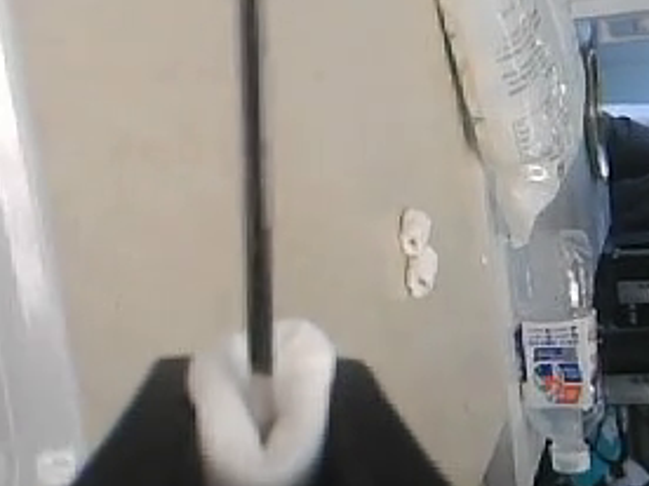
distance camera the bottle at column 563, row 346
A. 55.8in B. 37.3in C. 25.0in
B. 37.3in
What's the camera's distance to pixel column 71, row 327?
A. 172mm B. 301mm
B. 301mm
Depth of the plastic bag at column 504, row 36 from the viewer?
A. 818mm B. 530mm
A. 818mm
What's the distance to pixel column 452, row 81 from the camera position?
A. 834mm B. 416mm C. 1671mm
A. 834mm
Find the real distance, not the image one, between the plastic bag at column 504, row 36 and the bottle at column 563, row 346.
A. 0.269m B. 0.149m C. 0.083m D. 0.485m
A. 0.269m
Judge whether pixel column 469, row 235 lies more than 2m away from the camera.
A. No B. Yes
A. No
